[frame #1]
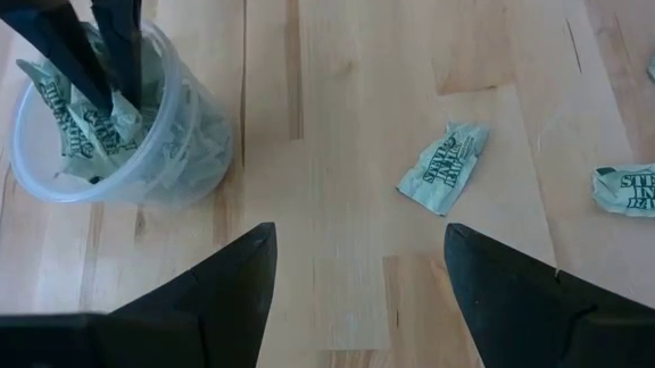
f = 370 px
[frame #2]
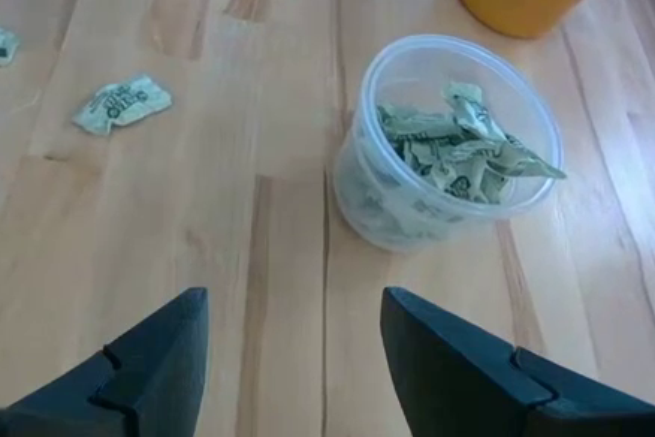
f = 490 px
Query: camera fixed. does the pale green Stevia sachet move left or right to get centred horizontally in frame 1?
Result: Left.
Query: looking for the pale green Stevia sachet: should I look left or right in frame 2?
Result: Left.
